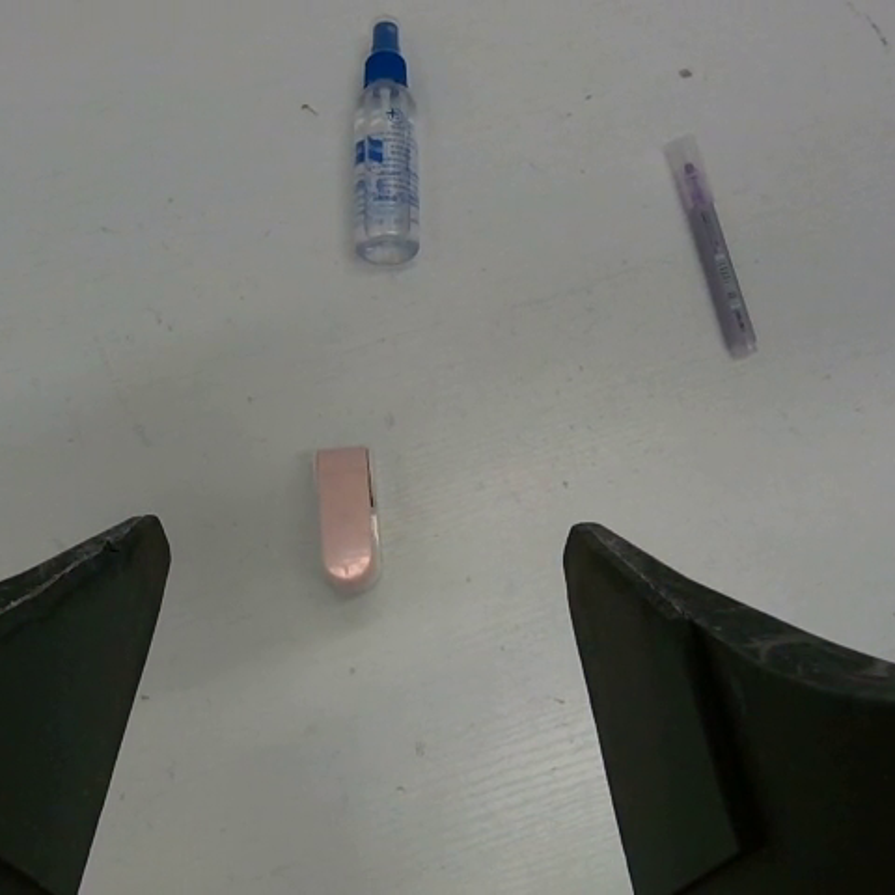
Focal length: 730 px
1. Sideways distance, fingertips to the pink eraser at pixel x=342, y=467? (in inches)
0.6 inches to the left
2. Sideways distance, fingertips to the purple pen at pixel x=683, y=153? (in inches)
6.3 inches to the right
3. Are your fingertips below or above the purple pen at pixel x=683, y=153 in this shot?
Below
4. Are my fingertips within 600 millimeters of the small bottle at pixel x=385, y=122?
Yes
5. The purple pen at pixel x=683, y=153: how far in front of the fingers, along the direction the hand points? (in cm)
28.8 centimeters
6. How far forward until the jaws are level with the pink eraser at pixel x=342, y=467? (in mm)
117 millimeters
